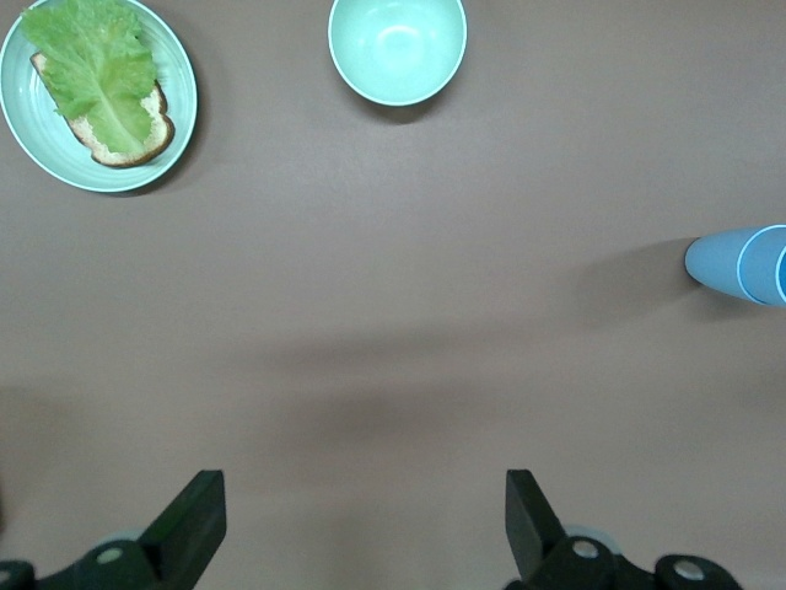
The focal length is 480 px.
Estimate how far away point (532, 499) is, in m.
0.127
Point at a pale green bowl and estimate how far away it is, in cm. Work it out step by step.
Location: (397, 49)
Edges: (330, 52), (463, 52)
Apparent size = 463 − 330 = 133 px
Physical size ≈ 13.4 cm
Distance from the camera = focal length × physical size ÷ apparent size = 480 × 13.4 ÷ 133 = 48.4 cm
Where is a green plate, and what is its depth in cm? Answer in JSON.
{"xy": [42, 132], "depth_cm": 51.0}
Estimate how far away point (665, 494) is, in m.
0.602
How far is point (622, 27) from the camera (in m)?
0.512
